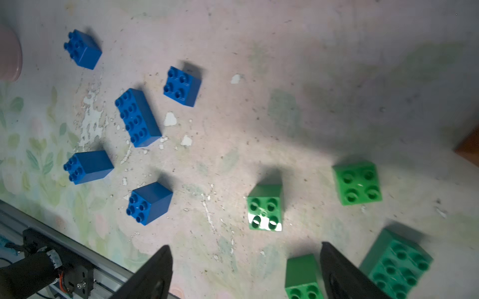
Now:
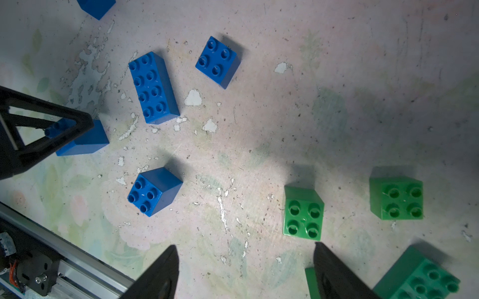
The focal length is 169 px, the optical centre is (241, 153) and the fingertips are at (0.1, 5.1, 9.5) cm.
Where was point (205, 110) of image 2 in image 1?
[181, 128]
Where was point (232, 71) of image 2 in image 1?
[195, 90]
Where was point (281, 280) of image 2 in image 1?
[268, 272]
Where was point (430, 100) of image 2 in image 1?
[376, 81]
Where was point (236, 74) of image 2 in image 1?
[199, 92]
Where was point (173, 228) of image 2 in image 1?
[171, 233]
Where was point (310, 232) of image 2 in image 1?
[270, 224]
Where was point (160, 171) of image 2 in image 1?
[153, 186]
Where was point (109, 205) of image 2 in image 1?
[121, 219]
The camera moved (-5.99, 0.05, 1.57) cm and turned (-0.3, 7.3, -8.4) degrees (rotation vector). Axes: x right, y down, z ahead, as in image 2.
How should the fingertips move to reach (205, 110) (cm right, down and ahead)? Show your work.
Same point in image 1: (181, 128)
Lens distortion: small
Without the rotation = (181, 128) rotated by (0.3, -7.3, 8.4) degrees = (160, 115)
Shift in x = 160 − 205 = -45 px
Pixels from centre = 160 − 241 = -81 px
Depth = (focal length × move right − pixels from centre × move ahead) / shift = (169 × (-5.99) − (-81) × 1.57) / (-45) = (-1012.31 − (-127.17)) / (-45) = -885.14 / (-45) = 19.7 cm
Right of the camera ≈ -4.2 cm
Down from the camera ≈ -4.7 cm
Offset = (right, down, depth) − fingertips = (-4.2, -4.7, 19.7) − (0.1, 5.1, 9.5) = (-4.3, -9.8, 10.2) cm
If I closed now, would that point be between the fingertips? no
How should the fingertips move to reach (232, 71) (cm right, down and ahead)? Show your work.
Same point in image 1: (195, 90)
Lens distortion: small
Without the rotation = (195, 90) rotated by (0.3, -7.3, 8.4) degrees = (181, 78)
Shift in x = 181 − 232 = -51 px
Pixels from centre = 181 − 241 = -60 px
Depth = (focal length × move right − pixels from centre × move ahead) / shift = (169 × (-5.99) − (-60) × 1.57) / (-51) = (-1012.31 − (-94.2)) / (-51) = -918.11 / (-51) = 18.0 cm
Right of the camera ≈ -1.0 cm
Down from the camera ≈ -8.3 cm
Offset = (right, down, depth) − fingertips = (-1.0, -8.3, 18.0) − (0.1, 5.1, 9.5) = (-1.1, -13.4, 8.5) cm
If I closed now, would that point be between the fingertips? no
